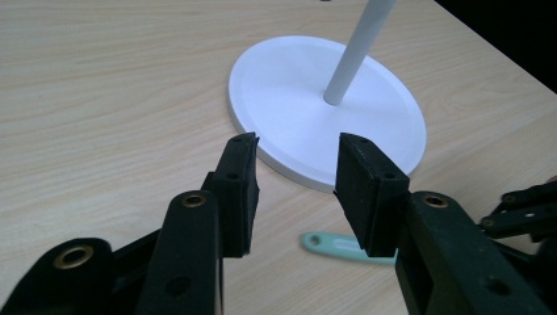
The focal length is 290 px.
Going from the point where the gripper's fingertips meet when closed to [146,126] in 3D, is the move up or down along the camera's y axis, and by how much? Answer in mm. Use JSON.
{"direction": "up", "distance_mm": 28}

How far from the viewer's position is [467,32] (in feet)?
1.625

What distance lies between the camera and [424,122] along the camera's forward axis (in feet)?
1.061

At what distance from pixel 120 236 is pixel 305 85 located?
8.35 inches

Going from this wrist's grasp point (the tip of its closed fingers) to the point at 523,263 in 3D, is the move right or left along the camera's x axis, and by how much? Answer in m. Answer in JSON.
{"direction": "right", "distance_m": 0.048}

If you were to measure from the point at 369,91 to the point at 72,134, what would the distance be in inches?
11.12

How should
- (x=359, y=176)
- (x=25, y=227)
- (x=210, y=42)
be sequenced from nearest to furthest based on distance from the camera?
(x=359, y=176), (x=25, y=227), (x=210, y=42)

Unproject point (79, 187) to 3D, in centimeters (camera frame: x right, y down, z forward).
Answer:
(-13.8, 2.0, 19.7)

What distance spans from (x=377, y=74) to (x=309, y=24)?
12.4cm

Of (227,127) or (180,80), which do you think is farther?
(180,80)

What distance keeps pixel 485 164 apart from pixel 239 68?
0.921 feet

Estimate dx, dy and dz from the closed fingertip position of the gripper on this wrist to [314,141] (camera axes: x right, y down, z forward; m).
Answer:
(0.022, -0.017, 0.143)

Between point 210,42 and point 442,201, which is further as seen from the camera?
point 210,42

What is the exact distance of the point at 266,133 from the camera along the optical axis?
24.7 centimetres

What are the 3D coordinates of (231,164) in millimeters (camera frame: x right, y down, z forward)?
(-14, 2, 86)

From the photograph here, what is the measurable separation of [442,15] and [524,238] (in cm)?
42.3

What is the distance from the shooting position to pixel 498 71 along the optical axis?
1.432 feet

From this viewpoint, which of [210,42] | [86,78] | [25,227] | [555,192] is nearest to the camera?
[25,227]

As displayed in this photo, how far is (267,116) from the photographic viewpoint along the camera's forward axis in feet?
0.848

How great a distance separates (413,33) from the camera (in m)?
0.444

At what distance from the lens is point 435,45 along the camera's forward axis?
0.438 meters

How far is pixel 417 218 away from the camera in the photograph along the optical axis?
0.069 m

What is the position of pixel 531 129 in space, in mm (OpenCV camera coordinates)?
(326, -37, 365)

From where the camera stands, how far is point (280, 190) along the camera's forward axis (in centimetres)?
23.0

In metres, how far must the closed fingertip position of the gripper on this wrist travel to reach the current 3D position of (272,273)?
0.113

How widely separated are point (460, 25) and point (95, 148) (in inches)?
23.26
